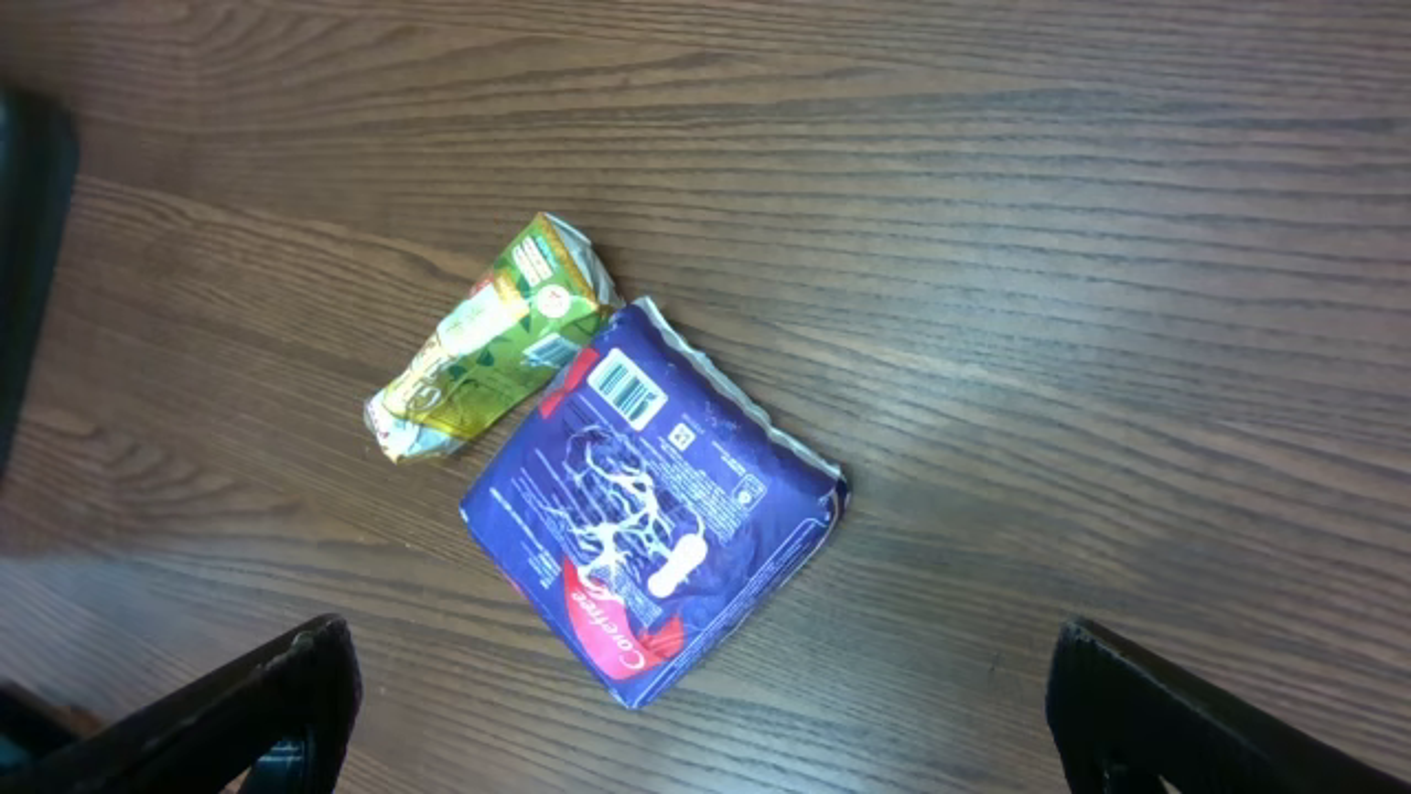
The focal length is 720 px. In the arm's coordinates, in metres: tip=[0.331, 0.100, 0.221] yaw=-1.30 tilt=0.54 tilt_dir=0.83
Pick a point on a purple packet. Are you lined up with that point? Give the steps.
Purple packet: pixel (649, 508)
Where the gripper would land: (861, 483)
Gap right in the picture ≈ -0.075 m
Gap up in the picture ≈ -0.006 m
Picture right, in the arm's axes = (cos(yaw), sin(yaw)) = (cos(-1.30), sin(-1.30)) = (0.267, -0.964)
Picture up, in the arm's axes = (-sin(yaw), cos(yaw)) = (0.964, 0.267)
Move = gap right × picture right + gap up × picture up = -0.075 × (0.267, -0.964) + (-0.006) × (0.964, 0.267) = (-0.026, 0.071) m
New position = tip + move = (0.331, 0.100) + (-0.026, 0.071) = (0.305, 0.171) m
Length of the move = √((-0.026)² + 0.071²) = 0.076 m
Lined up (within 0.02 m)? 0.076 ≥ 0.02, so no
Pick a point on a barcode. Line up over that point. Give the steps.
Barcode: pixel (620, 382)
Where the gripper would land: (861, 483)
Gap right in the picture ≈ -0.090 m
Gap up in the picture ≈ 0.044 m
Picture right, in the arm's axes = (cos(yaw), sin(yaw)) = (cos(-1.30), sin(-1.30)) = (0.267, -0.964)
Picture up, in the arm's axes = (-sin(yaw), cos(yaw)) = (0.964, 0.267)
Move = gap right × picture right + gap up × picture up = -0.090 × (0.267, -0.964) + 0.044 × (0.964, 0.267) = (0.018, 0.099) m
New position = tip + move = (0.331, 0.100) + (0.018, 0.099) = (0.349, 0.199) m
Length of the move = √(0.018² + 0.099²) = 0.101 m
Already lined up (within 0.02 m)? 0.101 ≥ 0.02, so no
